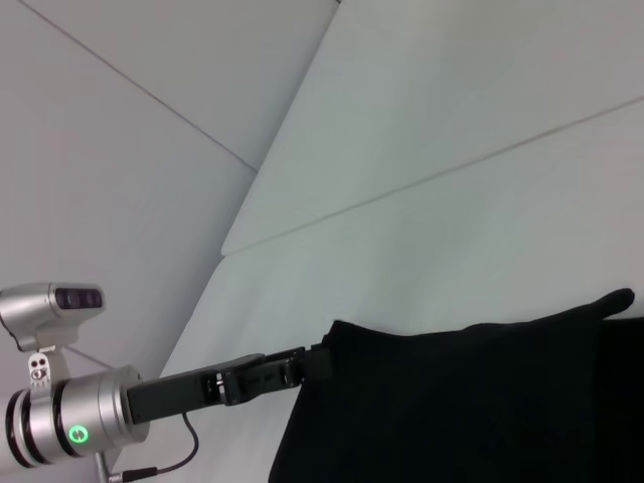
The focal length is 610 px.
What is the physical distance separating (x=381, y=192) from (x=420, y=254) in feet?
0.430

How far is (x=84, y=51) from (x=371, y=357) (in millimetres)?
689

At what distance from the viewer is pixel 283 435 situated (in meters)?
0.520

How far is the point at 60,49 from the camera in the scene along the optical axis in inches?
34.80

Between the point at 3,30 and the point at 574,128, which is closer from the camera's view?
the point at 574,128

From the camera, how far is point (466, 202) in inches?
19.41

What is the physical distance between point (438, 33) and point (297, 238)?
0.296m

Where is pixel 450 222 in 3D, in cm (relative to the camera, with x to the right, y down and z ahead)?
(9.9, -1.6, 49.5)

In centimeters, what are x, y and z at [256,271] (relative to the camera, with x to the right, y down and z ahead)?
(-9.2, 3.6, 78.0)

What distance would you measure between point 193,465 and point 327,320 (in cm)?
21.3

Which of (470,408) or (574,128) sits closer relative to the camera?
(470,408)

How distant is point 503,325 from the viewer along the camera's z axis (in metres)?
0.384

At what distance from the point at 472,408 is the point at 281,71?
2.825 feet

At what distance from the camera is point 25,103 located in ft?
2.783

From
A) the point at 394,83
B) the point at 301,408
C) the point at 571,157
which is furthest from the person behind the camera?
the point at 394,83

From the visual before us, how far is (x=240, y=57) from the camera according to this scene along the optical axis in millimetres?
1056

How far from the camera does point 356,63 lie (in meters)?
0.910

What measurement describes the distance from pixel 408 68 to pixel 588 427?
539 millimetres

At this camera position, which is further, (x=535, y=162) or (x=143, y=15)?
(x=143, y=15)

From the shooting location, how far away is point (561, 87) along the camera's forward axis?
47.8 centimetres

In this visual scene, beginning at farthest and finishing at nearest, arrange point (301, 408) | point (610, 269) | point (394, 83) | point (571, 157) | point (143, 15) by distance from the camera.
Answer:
point (143, 15) → point (394, 83) → point (301, 408) → point (571, 157) → point (610, 269)

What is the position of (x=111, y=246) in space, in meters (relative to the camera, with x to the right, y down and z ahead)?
(-0.315, 0.004, 0.891)

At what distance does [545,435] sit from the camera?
0.314 metres
